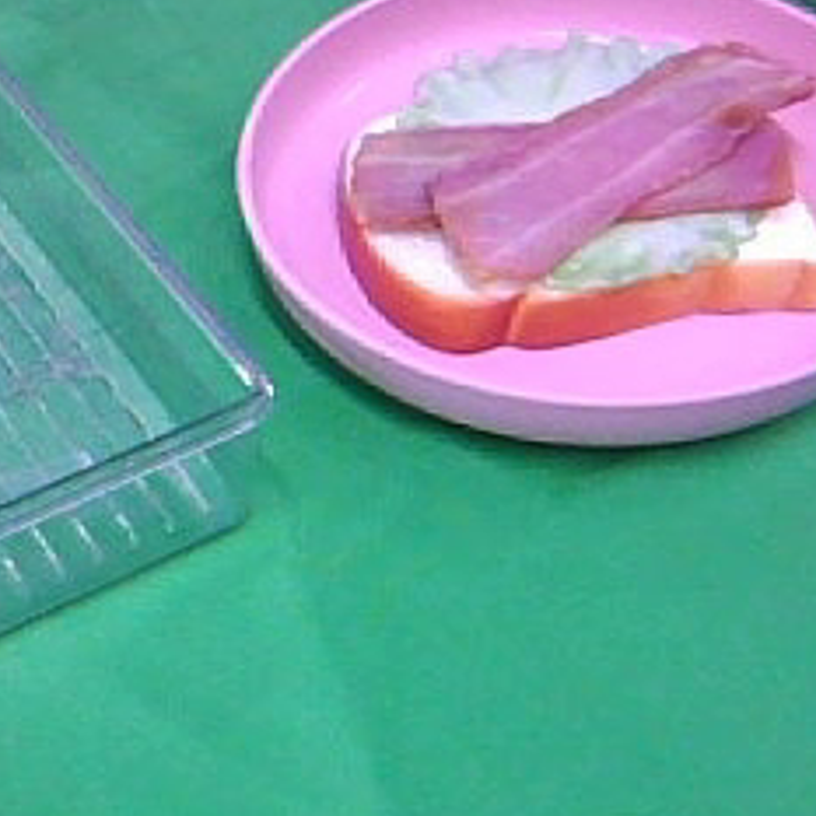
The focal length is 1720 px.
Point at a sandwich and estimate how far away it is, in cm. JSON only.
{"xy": [576, 190], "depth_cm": 50.7}
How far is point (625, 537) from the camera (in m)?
0.46
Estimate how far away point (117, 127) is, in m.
0.58
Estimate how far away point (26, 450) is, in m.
0.49
